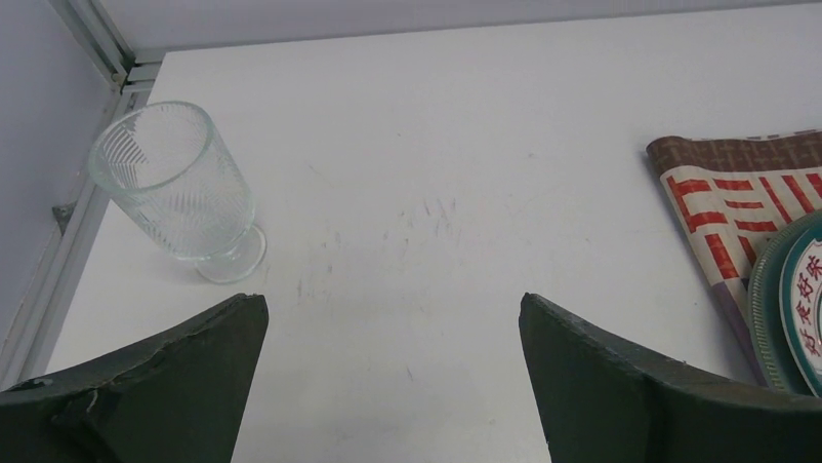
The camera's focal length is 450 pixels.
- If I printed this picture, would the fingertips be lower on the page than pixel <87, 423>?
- no
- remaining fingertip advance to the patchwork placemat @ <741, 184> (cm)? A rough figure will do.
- 16 cm
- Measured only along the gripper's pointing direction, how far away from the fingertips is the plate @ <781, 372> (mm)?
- 19 mm
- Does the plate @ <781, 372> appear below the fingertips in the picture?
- yes
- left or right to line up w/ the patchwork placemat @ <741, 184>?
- right
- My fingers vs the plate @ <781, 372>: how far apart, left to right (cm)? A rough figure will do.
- 21 cm to the right
